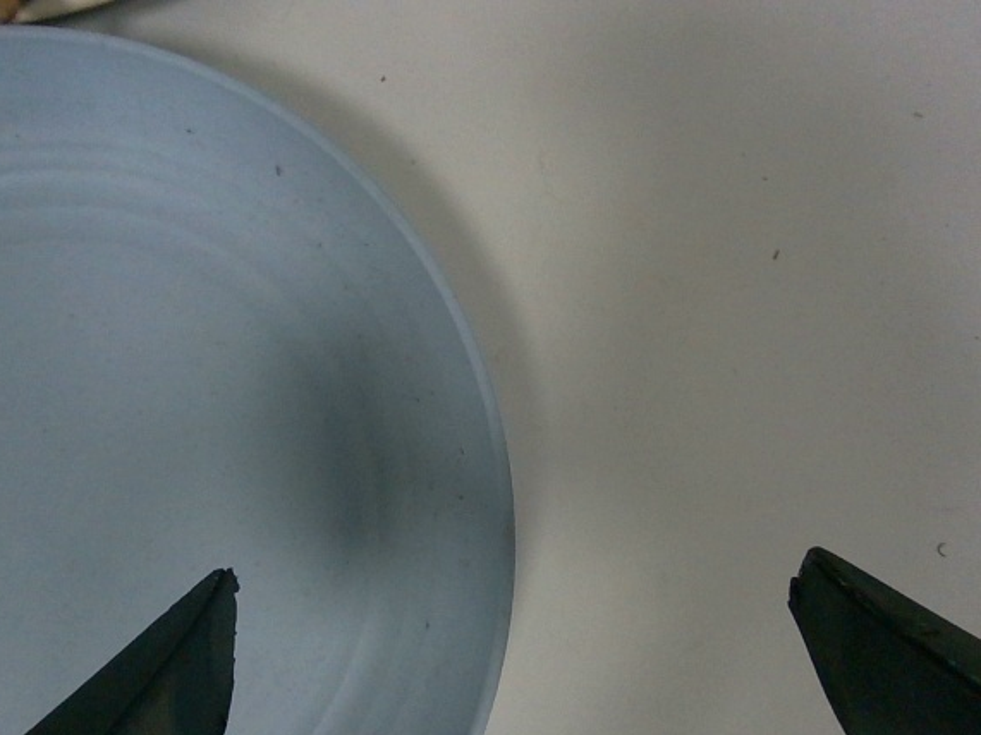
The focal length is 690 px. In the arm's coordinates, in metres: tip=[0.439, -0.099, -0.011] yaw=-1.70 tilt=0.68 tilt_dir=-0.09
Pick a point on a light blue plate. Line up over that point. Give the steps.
Light blue plate: pixel (177, 356)
Where the gripper would land: (474, 559)
Error right in the picture ≈ -0.073 m
Error up in the picture ≈ 0.047 m
Picture right, in the arm's axes = (cos(yaw), sin(yaw)) = (cos(-1.70), sin(-1.70)) = (-0.129, -0.992)
Picture up, in the arm's axes = (-sin(yaw), cos(yaw)) = (0.992, -0.129)
Move = error right * picture right + error up * picture up = -0.073 * (-0.129, -0.992) + 0.047 * (0.992, -0.129) = (0.056, 0.066) m
Goal = tip + move = (0.439, -0.099) + (0.056, 0.066) = (0.495, -0.033) m
Length of the move = sqrt(0.056^2 + 0.066^2) = 0.087 m
Already lined up (within 0.02 m)? 0.087 >= 0.02, so no
